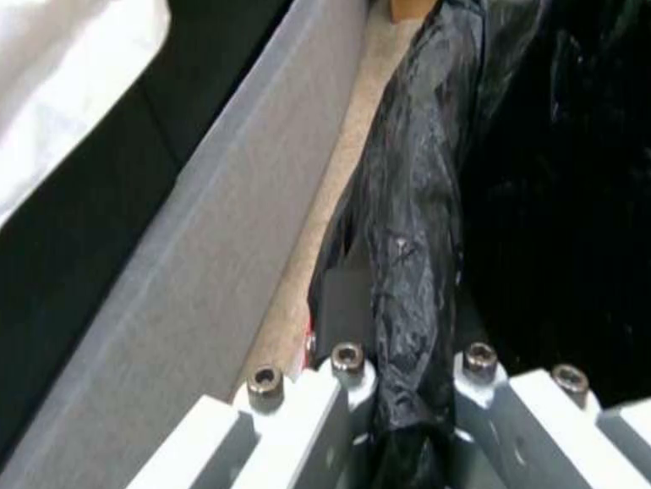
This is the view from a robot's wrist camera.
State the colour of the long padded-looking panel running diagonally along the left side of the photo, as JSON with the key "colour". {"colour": "grey"}
Please tell me the depth of the crinkled bag @ column 413, row 237 as seen from the camera. Measure in m. Round it. 0.10 m, roughly.
In this picture, how far from the camera is the point at column 412, row 393? Measure in m. Round it. Approximately 0.09 m.
Would you say the point at column 525, row 185 is behind the point at column 0, row 335, depth-wise, from the camera's view? Yes or no? No.
Ranking the point at column 129, row 73 and the point at column 300, row 257 by distance from the camera, which comes out farther? The more distant is the point at column 300, row 257.
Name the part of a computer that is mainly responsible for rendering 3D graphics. The graphics card (GPU)
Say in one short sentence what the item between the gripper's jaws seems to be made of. It seems to be made of thin, shiny plastic.
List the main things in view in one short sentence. In view are a gripper with bolts, crinkled black plastic, a grey panel, a tan strip of floor, and something white at the upper left.
